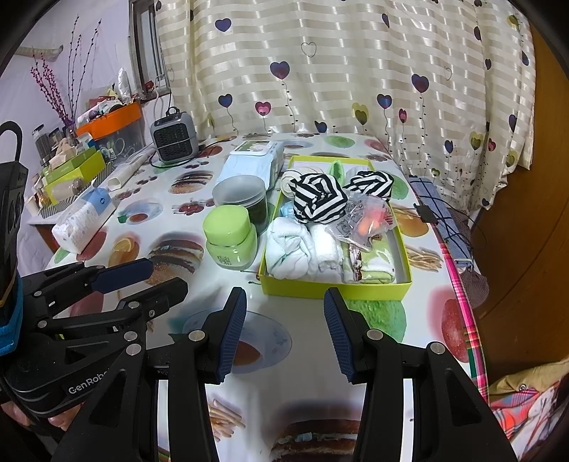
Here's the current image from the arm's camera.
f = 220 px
### Pick the farther one: the point at (267, 300) or the point at (415, 177).
Of the point at (267, 300) and the point at (415, 177), the more distant from the viewpoint is the point at (415, 177).

### Is distance camera to the point at (262, 127) smaller than 30 inches? Answer yes or no.
yes

### I need to know which of the point at (445, 180) and the point at (125, 173) is farther from the camera.
Of the point at (445, 180) and the point at (125, 173), the more distant from the viewpoint is the point at (445, 180).

### How far is the point at (125, 173) from the point at (445, 180) in inches?
The direct distance between the point at (125, 173) and the point at (445, 180) works out to 42.0 inches.

### Does the point at (140, 158) or the point at (388, 394) sit farther from the camera?
Comparing how far the point at (140, 158) and the point at (388, 394) are from the camera, the farther is the point at (140, 158).

### what's the real distance the point at (140, 158) to the point at (388, 394)
In inches, please.
The straight-line distance between the point at (140, 158) and the point at (388, 394) is 30.2 inches.

